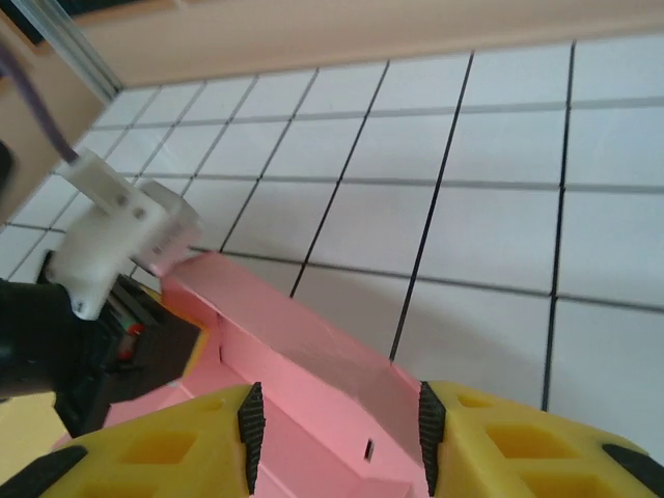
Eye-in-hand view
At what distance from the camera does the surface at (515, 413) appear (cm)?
About 7.2cm.
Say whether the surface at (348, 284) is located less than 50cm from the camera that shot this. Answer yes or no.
yes
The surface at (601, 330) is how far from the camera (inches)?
The surface at (601, 330) sits about 10.3in away.
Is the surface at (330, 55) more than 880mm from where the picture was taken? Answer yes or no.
no
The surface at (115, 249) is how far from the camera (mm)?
202mm.
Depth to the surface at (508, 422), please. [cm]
6.9cm or so.
